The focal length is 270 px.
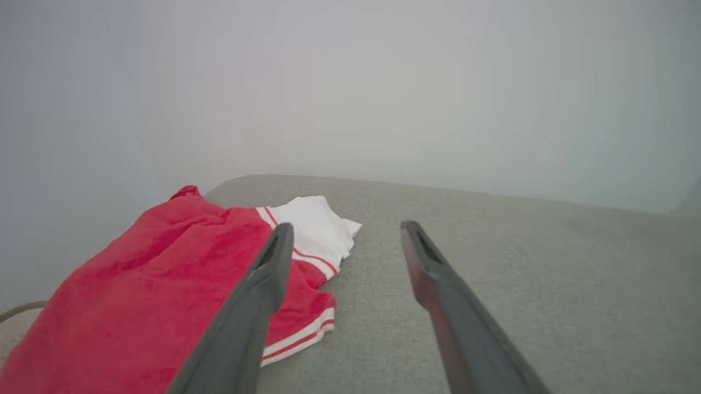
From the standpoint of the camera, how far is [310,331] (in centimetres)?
22.4

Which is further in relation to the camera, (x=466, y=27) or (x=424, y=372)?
(x=466, y=27)

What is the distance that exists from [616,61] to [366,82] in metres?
0.45

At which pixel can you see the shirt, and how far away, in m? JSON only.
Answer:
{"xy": [137, 284], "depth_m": 0.256}

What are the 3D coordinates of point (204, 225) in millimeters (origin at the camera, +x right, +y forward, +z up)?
(-162, 303, -40)

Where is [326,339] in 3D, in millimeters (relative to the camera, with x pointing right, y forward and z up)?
(-19, 228, -126)

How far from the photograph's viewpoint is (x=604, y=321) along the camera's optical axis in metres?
0.24

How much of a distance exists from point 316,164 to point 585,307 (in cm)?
48.8

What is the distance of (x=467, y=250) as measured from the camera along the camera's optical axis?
0.32 m

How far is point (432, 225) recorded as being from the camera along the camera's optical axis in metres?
0.36

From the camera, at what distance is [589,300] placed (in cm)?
25.8

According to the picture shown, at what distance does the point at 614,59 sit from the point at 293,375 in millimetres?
689

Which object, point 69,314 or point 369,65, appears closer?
point 69,314

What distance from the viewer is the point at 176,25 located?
48.3 centimetres

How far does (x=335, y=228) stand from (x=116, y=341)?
21.8cm

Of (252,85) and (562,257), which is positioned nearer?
(562,257)

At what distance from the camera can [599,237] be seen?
0.34m

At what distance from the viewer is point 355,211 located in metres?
0.39
